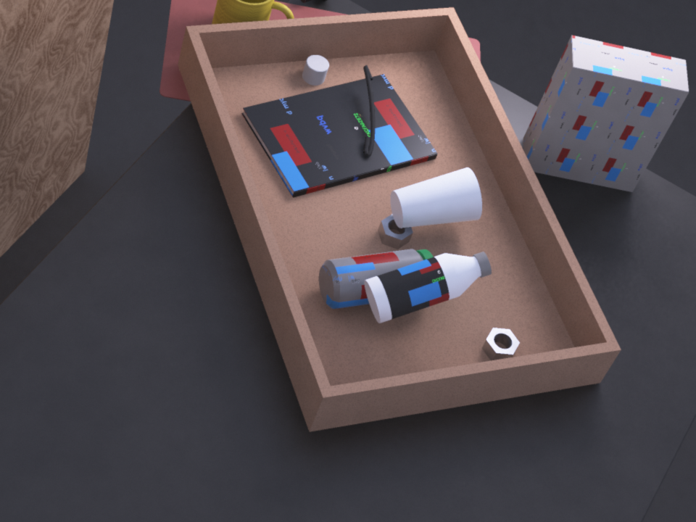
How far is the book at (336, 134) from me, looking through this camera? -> 229 cm
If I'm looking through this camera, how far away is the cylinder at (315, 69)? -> 233 cm
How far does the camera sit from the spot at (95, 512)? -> 187 cm
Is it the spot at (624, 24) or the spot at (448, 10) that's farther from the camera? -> the spot at (624, 24)
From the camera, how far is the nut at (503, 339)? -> 214 cm
